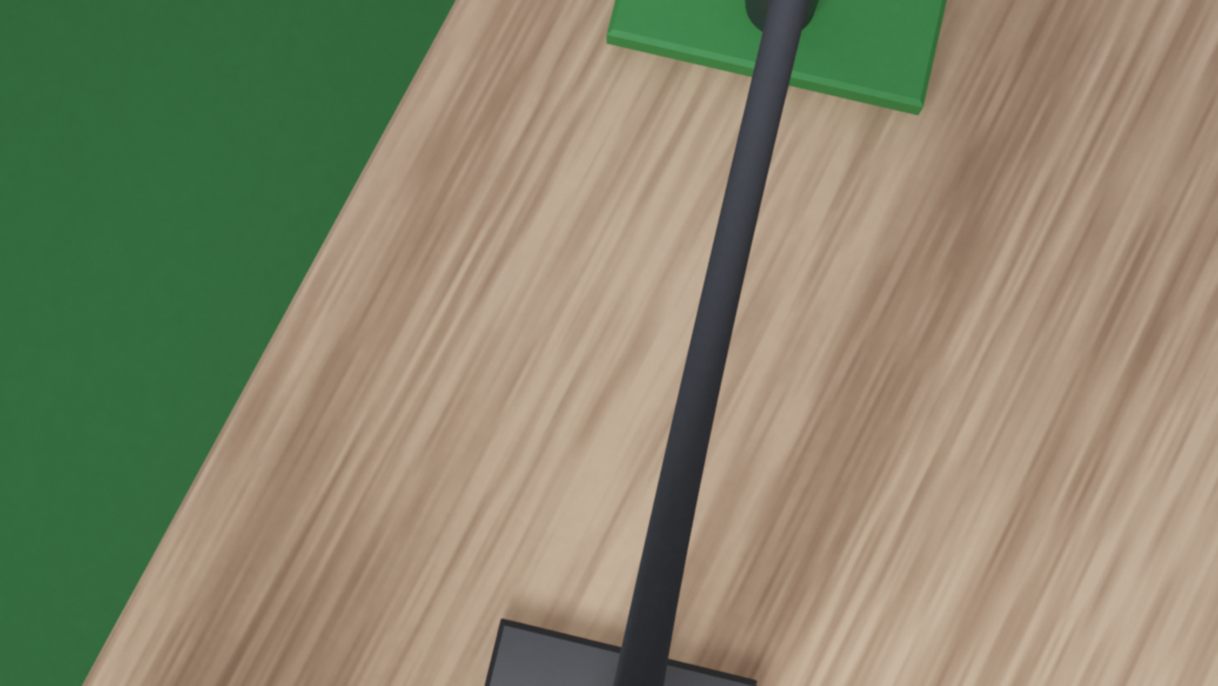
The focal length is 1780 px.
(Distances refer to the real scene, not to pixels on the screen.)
How far are pixel x=839, y=97 and pixel x=665, y=53 from each other?
Looks like 7 centimeters.
Give an estimate of the distance between pixel x=536, y=653 and pixel x=713, y=489.
Best guess: 9 centimeters.
What's the distance from my viewpoint to pixel x=665, y=53?
About 67 centimeters from the camera.
What's the depth to pixel x=713, y=489?
Maybe 65 centimeters.
Is pixel x=541, y=633 more than 30 centimeters from where the picture was taken? Reply YES or NO.
YES
What distance is pixel x=839, y=97 from the camera at?
It's 67 centimeters away.
If I'm looking through this camera, how far away is pixel x=674, y=650?
Pixel x=674, y=650 sits about 64 centimeters away.
